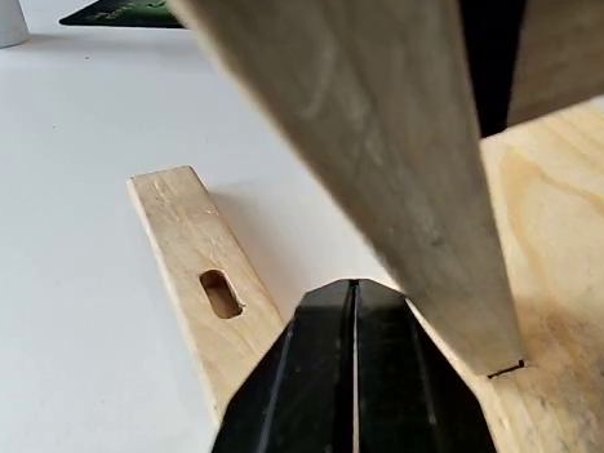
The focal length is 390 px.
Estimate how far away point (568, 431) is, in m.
0.10
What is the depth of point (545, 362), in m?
0.12
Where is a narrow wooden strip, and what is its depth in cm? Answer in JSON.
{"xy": [191, 239], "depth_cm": 17.4}
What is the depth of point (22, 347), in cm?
15.8
